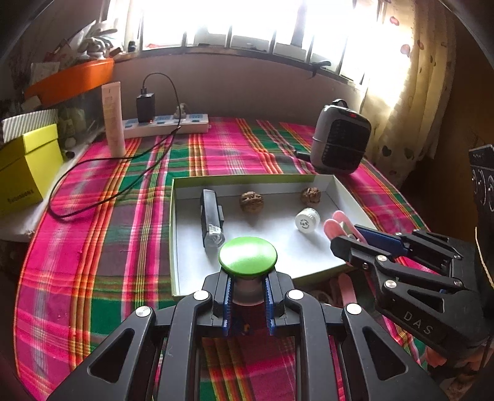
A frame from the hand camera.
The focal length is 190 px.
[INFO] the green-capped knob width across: 0.03 m
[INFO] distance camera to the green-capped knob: 0.10 m
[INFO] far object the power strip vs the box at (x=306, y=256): The power strip
